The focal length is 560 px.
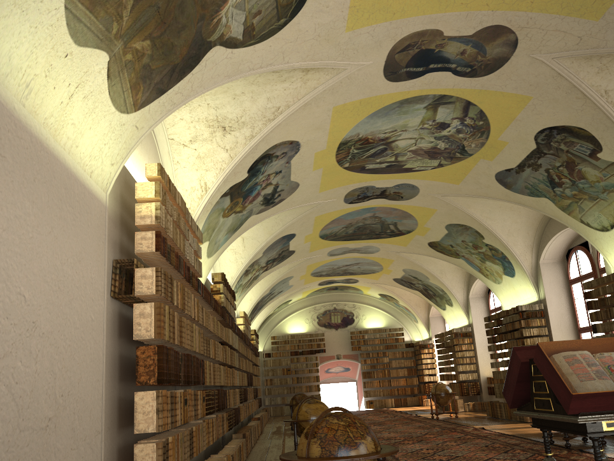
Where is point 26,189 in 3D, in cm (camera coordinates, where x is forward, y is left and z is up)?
(481, 239, 35)

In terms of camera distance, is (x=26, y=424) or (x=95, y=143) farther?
(x=95, y=143)

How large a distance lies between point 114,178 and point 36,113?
7.03 feet

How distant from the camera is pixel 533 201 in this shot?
53.2ft

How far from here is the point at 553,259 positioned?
1967 cm

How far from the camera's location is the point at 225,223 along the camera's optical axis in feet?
45.4

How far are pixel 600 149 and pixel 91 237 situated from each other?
11.2 metres

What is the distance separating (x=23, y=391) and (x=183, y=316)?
5.08m

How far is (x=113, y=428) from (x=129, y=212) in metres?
3.13

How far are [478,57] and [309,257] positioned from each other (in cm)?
1548

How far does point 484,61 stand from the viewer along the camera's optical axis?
10922 mm

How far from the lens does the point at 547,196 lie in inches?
612

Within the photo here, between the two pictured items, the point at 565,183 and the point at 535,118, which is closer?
the point at 535,118

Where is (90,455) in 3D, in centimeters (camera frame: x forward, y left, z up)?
(591, 229, -237)

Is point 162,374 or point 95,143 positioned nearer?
point 95,143

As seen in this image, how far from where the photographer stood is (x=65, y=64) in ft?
17.5

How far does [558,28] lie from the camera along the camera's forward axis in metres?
9.80

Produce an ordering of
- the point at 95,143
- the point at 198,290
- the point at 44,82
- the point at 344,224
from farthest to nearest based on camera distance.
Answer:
the point at 344,224 → the point at 198,290 → the point at 95,143 → the point at 44,82

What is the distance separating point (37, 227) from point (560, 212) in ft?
47.2

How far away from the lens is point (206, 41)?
7410 mm

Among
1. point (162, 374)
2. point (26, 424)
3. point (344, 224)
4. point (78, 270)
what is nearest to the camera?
point (26, 424)

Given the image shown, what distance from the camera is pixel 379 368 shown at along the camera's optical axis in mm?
35154

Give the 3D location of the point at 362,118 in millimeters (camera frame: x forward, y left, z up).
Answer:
(12714, -1235, 2498)
